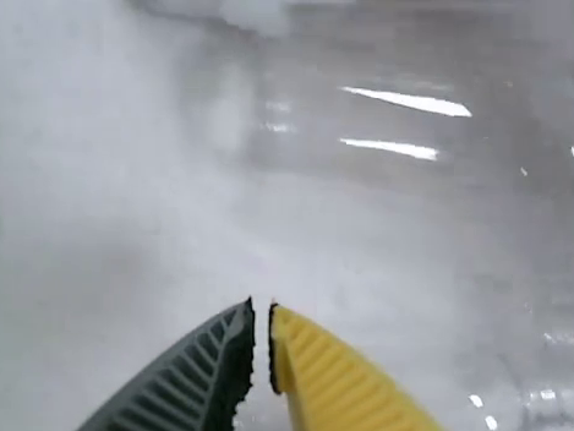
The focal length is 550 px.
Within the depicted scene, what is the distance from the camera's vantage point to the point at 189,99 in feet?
0.60

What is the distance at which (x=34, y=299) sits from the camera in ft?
0.67

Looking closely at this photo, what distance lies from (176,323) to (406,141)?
103 mm

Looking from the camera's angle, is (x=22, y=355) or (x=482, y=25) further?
(x=22, y=355)

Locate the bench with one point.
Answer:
[29,186]

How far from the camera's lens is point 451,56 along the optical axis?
0.17 metres

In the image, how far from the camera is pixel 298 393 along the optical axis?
106 millimetres

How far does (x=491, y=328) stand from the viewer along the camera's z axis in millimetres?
187

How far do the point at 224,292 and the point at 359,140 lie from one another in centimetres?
7.1

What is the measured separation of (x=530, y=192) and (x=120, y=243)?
0.14 m

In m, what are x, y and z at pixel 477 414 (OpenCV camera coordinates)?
(0.068, 0.071, 0.193)

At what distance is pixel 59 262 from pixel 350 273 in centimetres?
10.4

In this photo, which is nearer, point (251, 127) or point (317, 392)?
point (317, 392)

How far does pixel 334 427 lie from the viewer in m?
0.10

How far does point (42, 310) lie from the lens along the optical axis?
20.5cm

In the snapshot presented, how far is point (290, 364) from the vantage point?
114 millimetres

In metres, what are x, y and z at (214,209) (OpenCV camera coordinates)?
(-0.025, -0.002, 0.190)
